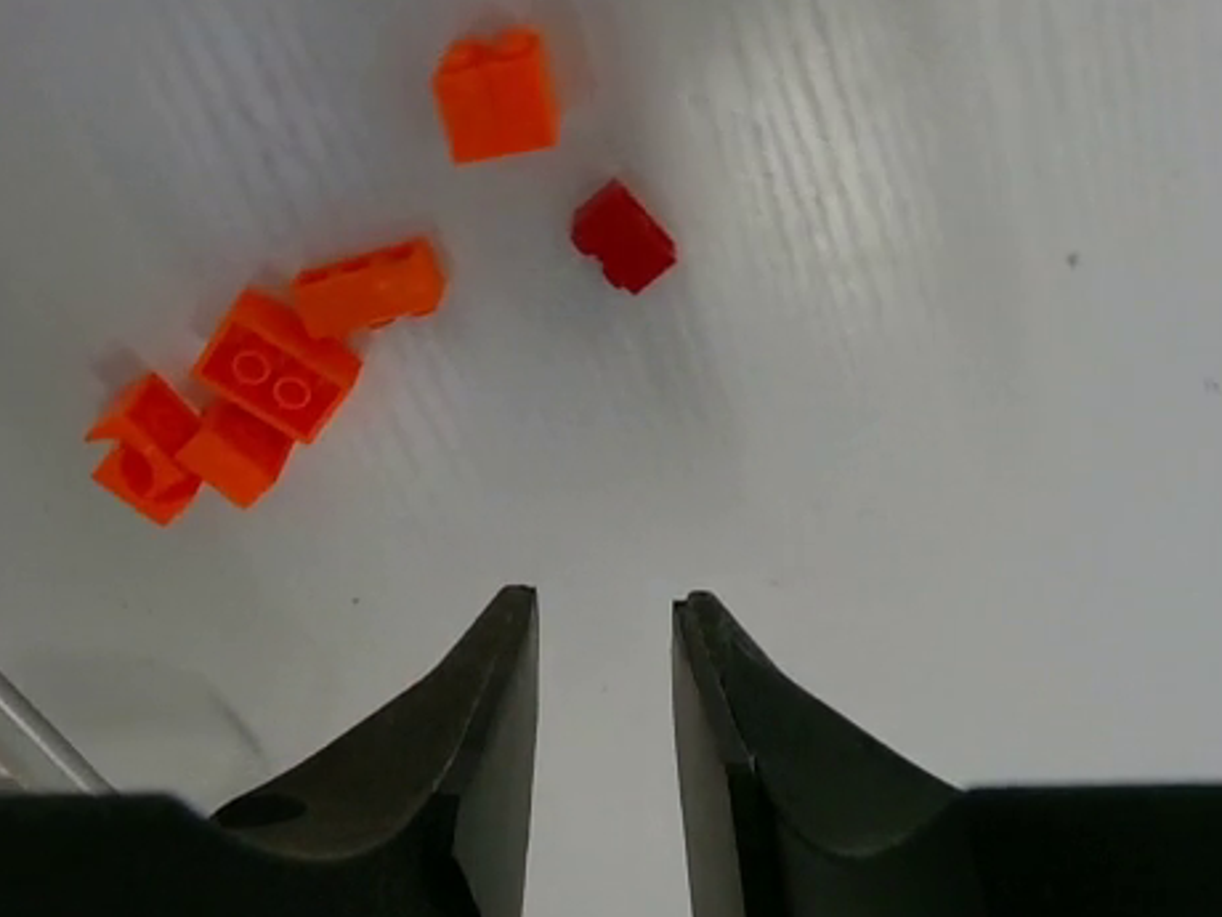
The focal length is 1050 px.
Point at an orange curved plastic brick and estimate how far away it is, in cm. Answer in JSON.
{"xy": [365, 291], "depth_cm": 17.5}
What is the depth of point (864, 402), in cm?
19.6
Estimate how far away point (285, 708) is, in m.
0.24
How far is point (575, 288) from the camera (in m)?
0.18
